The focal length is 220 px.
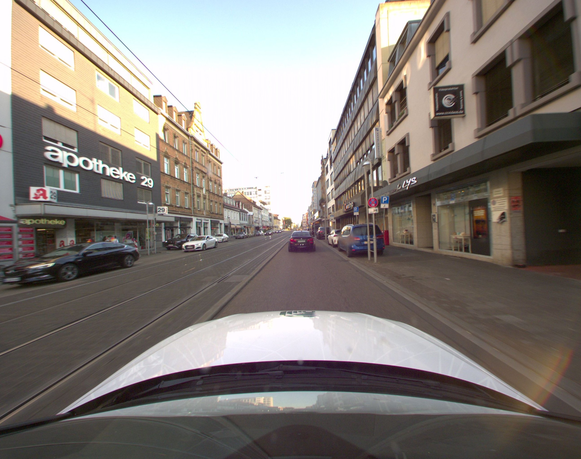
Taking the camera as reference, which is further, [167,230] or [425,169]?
[167,230]

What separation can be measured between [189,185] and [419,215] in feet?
103

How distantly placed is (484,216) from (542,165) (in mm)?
2023

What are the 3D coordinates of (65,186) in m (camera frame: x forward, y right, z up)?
(15.91, -16.10, 3.06)

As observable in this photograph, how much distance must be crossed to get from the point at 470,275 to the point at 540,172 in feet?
13.7

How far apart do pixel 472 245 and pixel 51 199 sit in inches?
882

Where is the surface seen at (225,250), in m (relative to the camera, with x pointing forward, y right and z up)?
(17.98, -5.37, -1.69)

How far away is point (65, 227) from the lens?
1567cm

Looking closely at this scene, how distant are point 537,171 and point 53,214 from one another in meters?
23.1

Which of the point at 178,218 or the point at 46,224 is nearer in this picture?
the point at 46,224

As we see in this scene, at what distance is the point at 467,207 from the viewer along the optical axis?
912cm

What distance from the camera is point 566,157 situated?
5.41 m

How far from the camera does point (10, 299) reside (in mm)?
5778

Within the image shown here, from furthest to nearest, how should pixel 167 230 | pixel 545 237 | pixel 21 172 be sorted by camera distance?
pixel 167 230
pixel 21 172
pixel 545 237

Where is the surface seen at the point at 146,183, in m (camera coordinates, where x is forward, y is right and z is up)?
(23.79, -15.53, 4.86)

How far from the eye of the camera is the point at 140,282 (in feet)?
22.7

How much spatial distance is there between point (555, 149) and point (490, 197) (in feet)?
7.24

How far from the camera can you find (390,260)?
9346mm

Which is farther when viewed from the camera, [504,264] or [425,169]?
[425,169]

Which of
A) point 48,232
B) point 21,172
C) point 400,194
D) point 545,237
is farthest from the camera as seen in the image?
point 48,232

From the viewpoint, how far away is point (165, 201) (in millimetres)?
27001

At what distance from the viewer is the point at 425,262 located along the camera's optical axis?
8387mm

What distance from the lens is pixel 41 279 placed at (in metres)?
7.98
